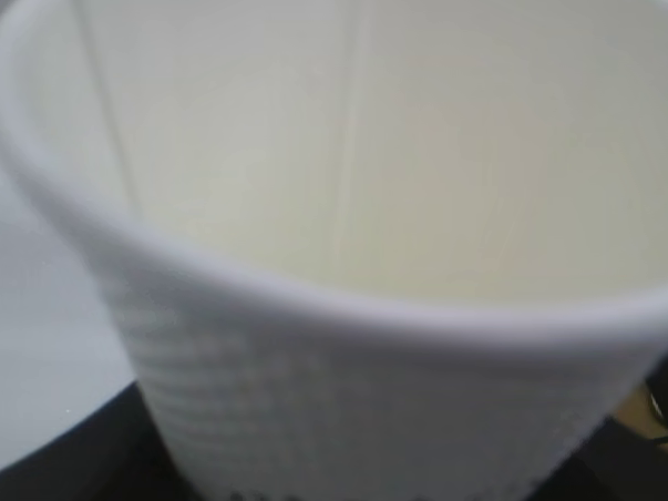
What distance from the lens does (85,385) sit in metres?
0.233

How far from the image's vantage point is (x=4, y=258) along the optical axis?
286 millimetres

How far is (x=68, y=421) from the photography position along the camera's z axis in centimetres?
22.0

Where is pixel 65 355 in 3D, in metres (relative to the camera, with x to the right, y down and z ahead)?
(-0.118, 0.046, 0.244)

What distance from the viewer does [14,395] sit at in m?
0.226

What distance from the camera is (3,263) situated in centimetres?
28.4

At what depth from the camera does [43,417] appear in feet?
0.720

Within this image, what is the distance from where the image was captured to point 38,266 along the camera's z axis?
11.21 inches

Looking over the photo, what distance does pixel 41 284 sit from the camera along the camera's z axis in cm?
27.6

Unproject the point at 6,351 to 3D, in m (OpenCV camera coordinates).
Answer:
(-0.143, 0.044, 0.241)

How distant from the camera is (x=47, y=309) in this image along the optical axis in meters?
0.263
